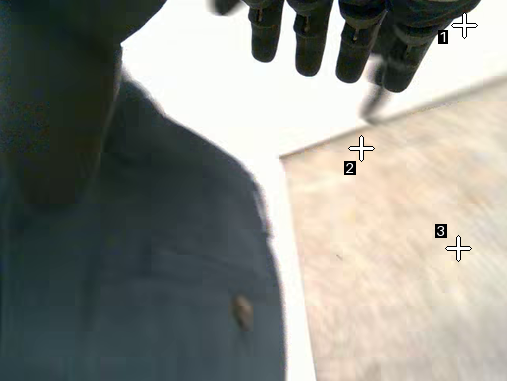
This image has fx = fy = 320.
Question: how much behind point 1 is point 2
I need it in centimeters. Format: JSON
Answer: {"value_cm": 17.9}

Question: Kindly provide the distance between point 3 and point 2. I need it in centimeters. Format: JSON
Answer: {"value_cm": 35.0}

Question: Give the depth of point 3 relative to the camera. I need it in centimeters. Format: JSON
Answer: {"value_cm": 62.1}

